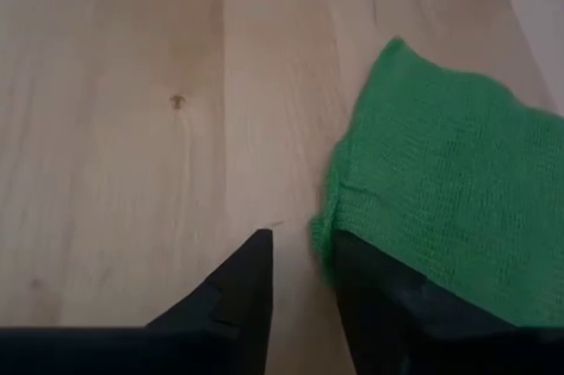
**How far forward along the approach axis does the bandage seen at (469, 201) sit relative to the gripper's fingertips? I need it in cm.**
2

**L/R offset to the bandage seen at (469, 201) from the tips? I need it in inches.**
2 right

